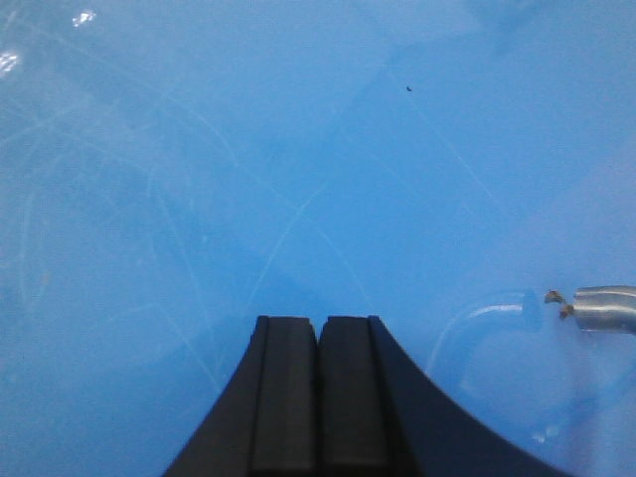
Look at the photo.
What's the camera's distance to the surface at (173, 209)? 14.0 centimeters
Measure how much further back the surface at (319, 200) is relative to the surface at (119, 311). 2.6 centimeters
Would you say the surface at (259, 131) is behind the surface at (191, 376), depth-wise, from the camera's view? yes
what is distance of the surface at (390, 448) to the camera 7.3 centimeters
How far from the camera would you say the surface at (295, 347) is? 9.5 centimeters
